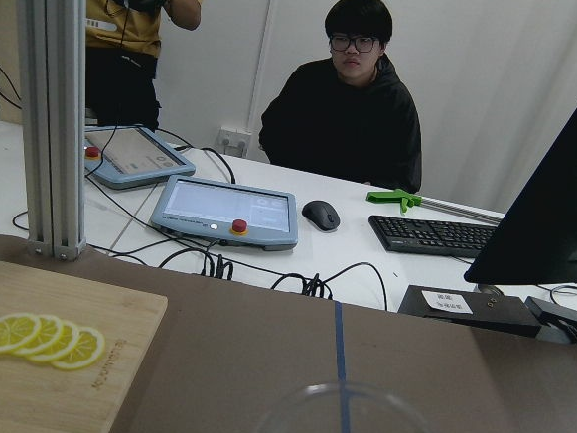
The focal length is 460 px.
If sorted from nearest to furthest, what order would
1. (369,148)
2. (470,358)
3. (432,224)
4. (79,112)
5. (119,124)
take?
(79,112) < (470,358) < (432,224) < (119,124) < (369,148)

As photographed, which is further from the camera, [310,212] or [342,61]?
[342,61]

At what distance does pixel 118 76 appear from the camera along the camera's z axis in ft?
4.739

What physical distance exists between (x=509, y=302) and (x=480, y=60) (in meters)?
1.891

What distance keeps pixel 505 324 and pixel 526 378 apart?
0.548 feet

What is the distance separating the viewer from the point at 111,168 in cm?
104.2

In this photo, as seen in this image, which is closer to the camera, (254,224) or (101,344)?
(101,344)

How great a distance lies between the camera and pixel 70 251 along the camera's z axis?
61.9cm

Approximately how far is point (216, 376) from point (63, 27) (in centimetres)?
41.3

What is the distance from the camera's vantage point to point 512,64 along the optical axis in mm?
2347

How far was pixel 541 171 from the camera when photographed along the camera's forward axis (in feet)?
2.017

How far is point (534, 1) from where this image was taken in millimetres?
2208

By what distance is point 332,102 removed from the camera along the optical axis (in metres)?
1.540

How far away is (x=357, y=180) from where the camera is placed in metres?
1.595

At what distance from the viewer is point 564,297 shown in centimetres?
101.9

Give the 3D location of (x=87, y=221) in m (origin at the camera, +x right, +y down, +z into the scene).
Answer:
(-0.391, 0.011, 0.904)

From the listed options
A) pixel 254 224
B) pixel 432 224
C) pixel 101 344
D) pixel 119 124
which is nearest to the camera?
pixel 101 344

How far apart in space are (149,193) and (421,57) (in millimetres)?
1820

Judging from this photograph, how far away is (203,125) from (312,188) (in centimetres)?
148.0

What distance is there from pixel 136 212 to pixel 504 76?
7.061 feet

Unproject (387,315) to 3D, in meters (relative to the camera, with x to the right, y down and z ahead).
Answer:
(0.146, 0.146, 0.675)

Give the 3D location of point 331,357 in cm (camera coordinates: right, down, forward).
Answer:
(5.4, 17.8, 58.3)

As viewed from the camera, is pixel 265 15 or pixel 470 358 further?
pixel 265 15
